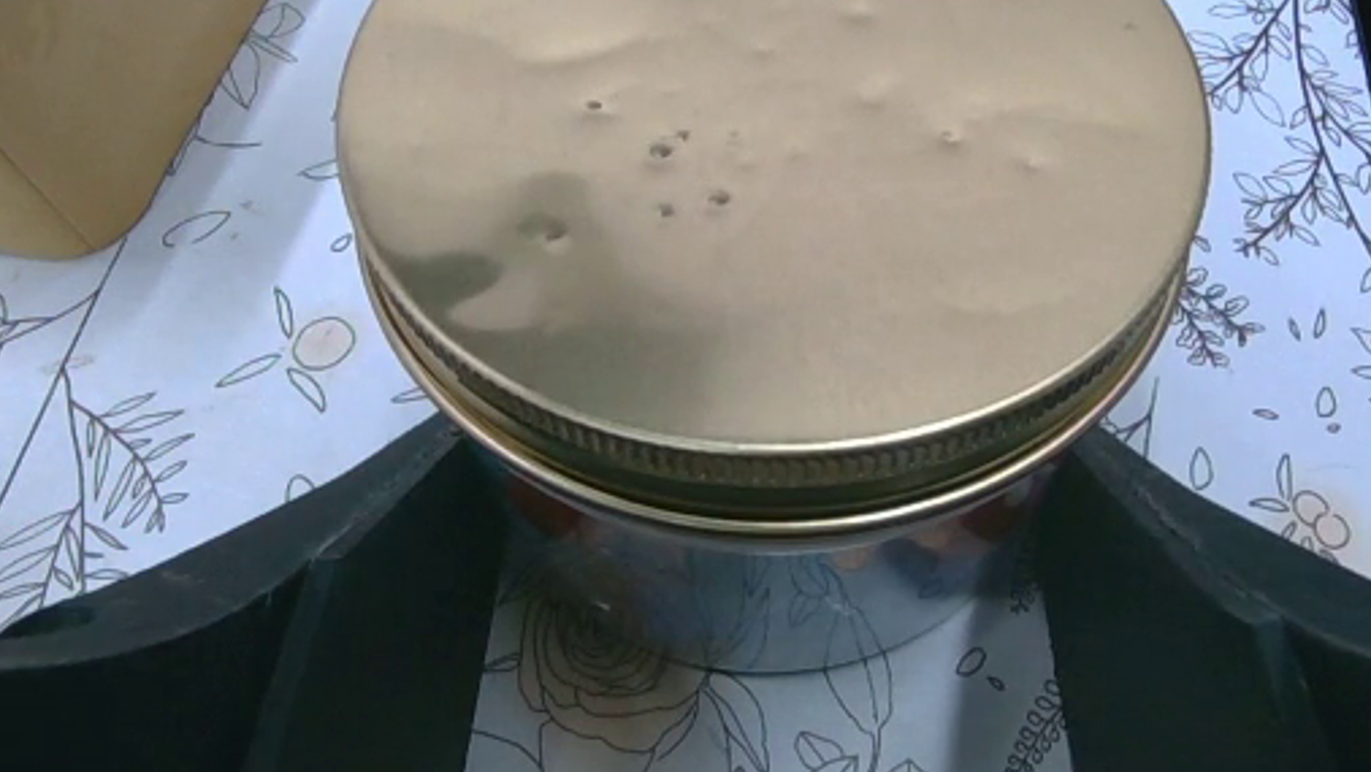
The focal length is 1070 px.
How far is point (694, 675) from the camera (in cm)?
13.6
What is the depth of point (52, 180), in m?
0.157
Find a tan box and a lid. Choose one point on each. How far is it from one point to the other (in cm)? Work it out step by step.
Tan box: pixel (77, 69), depth ≈ 15.6 cm
Lid: pixel (776, 166), depth ≈ 9.4 cm
Difference across the image ≈ 10.7 cm
Depth difference = 15.6 - 9.4 = 6.2 cm
Distance = √(difference across the image² + depth difference²) = √(10.7² + 6.2²) = 12.4 cm
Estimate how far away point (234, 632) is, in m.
0.073
